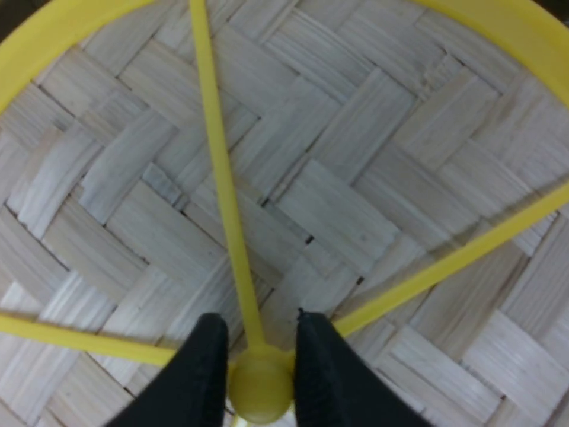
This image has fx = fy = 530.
From point (x=166, y=126) to the yellow hub at (x=259, y=385) it is 6 cm.
From point (x=274, y=172) to point (x=361, y=340) it is 4 cm.
From point (x=556, y=330) to point (x=303, y=133) it is 7 cm.
From point (x=440, y=156) to point (x=6, y=281) it is 11 cm.
The distance between the lens and the yellow hub at (x=259, y=385) is 11 cm.
The camera sees point (x=361, y=340) at a depth of 12 cm.
